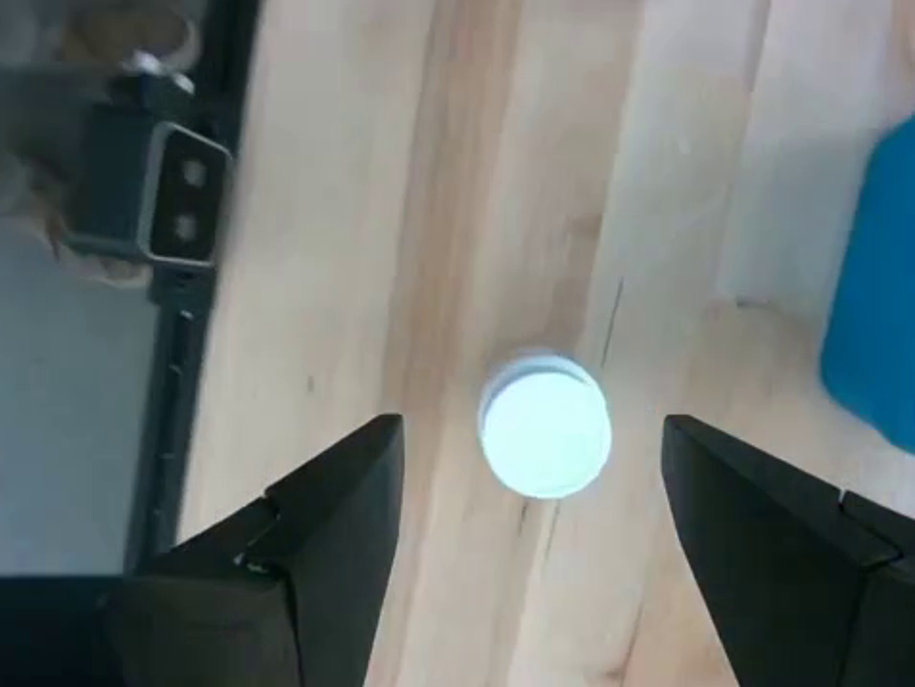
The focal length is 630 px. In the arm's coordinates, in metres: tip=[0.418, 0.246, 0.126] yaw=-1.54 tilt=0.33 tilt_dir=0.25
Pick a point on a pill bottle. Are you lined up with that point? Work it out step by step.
Pill bottle: pixel (545, 426)
Spot straight below the gripper: (543, 400)
Gap right in the image ≈ 0.001 m
Gap up in the image ≈ -0.008 m
Image right, in the arm's axes = (cos(yaw), sin(yaw)) = (cos(-1.54), sin(-1.54)) = (0.031, -1.000)
Image up, in the arm's axes = (-sin(yaw), cos(yaw)) = (1.000, 0.031)
Move = gap right × image right + gap up × image up = 0.001 × (0.031, -1.000) + (-0.008) × (1.000, 0.031) = (-0.008, -0.001) m
New position = tip + move = (0.418, 0.246) + (-0.008, -0.001) = (0.410, 0.245) m
Distance to move = √((-0.008)² + (-0.001)²) = 0.008 m
Lined up (within 0.02 m)? 0.008 < 0.02, so yes
